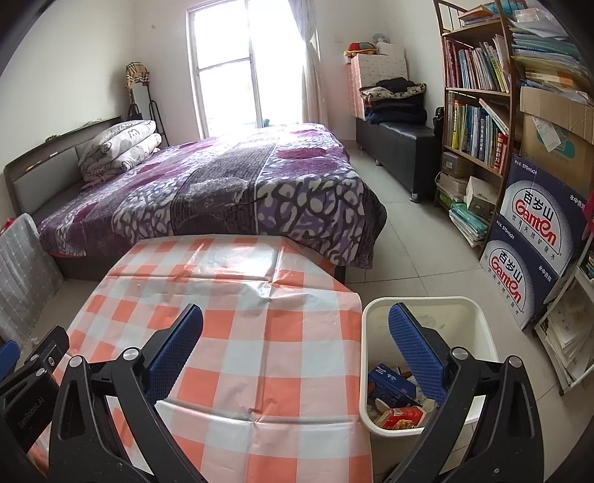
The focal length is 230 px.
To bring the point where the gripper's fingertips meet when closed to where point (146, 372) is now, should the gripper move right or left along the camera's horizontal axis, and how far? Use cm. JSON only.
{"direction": "left", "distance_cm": 5.5}

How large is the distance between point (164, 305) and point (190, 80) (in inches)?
107.07

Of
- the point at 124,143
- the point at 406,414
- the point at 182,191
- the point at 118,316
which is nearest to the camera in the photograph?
the point at 406,414

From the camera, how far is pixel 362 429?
0.625ft

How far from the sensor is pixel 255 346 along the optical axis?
0.301 meters

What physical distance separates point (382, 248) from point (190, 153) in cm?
122.1

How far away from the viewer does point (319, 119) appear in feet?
6.998

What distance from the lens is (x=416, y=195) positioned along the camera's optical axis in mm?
1162

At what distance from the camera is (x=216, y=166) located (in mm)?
765

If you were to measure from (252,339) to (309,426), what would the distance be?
0.154 metres

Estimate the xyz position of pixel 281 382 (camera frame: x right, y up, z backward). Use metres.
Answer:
(-0.020, -0.179, -0.255)

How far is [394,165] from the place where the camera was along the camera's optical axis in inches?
52.49

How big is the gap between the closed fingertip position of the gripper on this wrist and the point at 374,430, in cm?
20.3

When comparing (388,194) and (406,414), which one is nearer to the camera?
(406,414)

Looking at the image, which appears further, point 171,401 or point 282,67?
point 282,67

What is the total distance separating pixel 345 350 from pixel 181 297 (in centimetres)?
30.7

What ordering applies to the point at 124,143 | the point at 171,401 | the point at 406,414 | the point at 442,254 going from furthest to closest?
the point at 124,143
the point at 442,254
the point at 406,414
the point at 171,401

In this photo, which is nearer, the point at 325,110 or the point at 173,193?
the point at 173,193

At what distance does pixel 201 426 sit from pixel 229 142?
1.457 meters

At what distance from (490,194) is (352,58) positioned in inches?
69.64

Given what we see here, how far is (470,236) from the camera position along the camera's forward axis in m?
0.743

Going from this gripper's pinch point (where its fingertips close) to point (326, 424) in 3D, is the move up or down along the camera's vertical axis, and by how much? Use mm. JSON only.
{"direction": "down", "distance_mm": 173}

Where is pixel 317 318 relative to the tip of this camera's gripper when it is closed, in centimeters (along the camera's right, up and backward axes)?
(3.0, -7.9, -20.7)

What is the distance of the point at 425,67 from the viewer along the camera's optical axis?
1.156 metres

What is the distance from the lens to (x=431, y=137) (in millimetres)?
933

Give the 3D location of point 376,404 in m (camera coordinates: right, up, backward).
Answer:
(0.158, -0.321, -0.351)

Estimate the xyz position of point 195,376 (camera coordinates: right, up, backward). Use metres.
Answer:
(-0.144, -0.189, -0.261)
